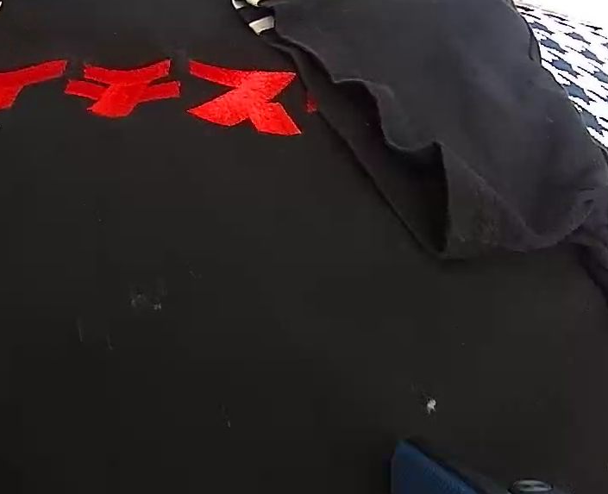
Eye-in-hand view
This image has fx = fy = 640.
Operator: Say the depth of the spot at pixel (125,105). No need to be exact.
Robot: That's 21 centimeters.
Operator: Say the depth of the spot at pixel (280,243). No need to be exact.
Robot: That's 18 centimeters.
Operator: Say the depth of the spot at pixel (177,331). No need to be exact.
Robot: That's 16 centimeters.
